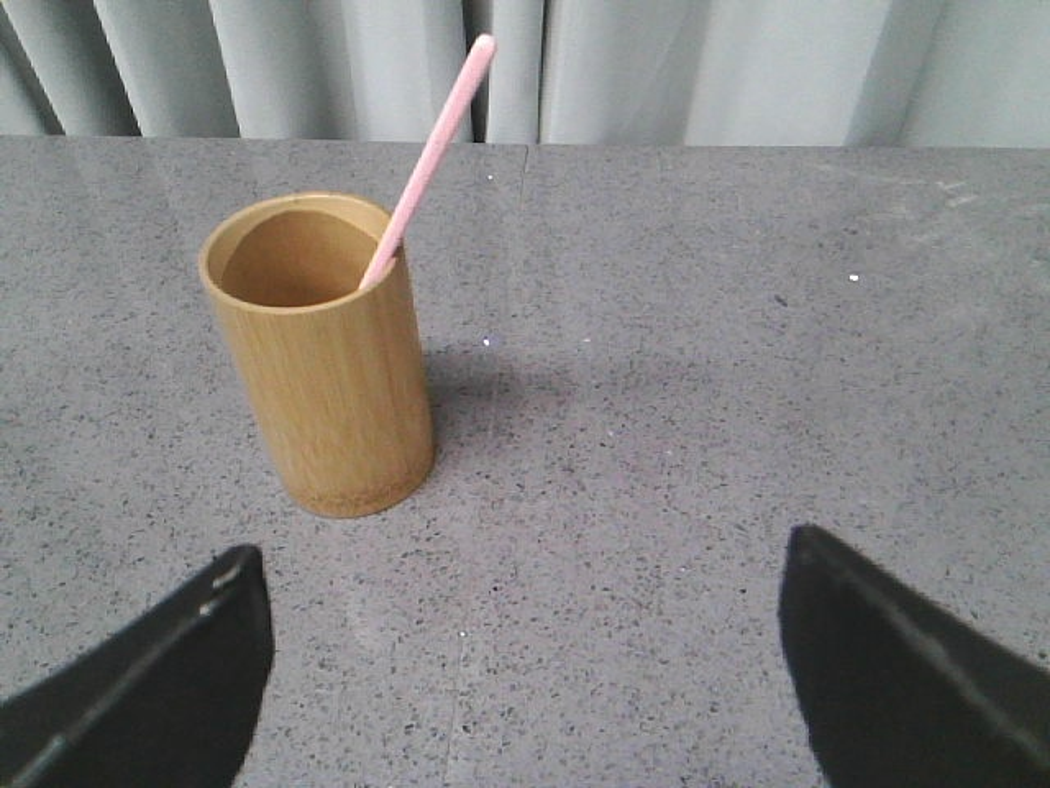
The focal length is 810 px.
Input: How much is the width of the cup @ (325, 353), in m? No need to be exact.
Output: Something like 0.07 m.
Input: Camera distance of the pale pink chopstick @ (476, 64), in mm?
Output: Roughly 255 mm from the viewpoint.
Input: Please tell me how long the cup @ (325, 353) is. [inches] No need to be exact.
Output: 6 in, roughly.
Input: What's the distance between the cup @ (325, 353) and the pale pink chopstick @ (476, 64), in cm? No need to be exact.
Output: About 12 cm, straight-line.
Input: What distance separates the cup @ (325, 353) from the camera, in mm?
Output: It's 305 mm away.
